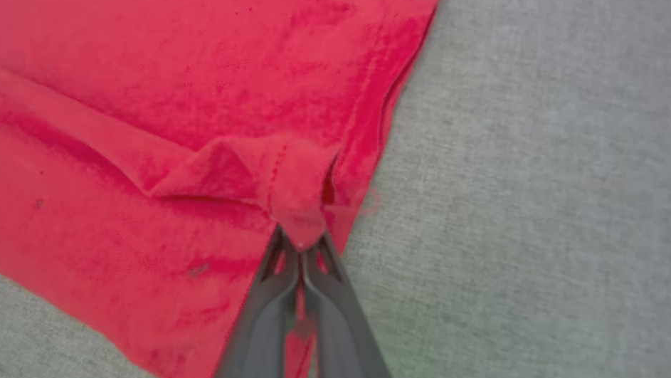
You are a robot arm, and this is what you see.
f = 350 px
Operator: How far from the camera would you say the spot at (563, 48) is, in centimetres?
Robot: 15.1
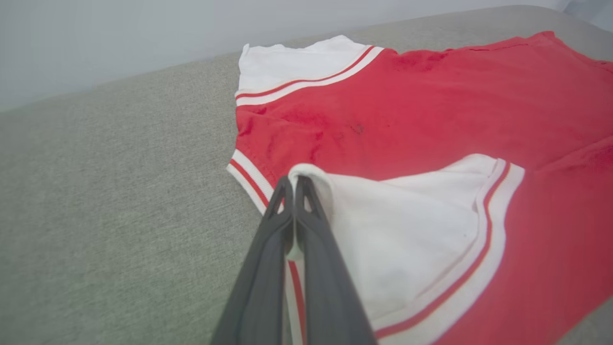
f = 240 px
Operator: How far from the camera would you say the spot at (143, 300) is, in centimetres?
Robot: 12.0
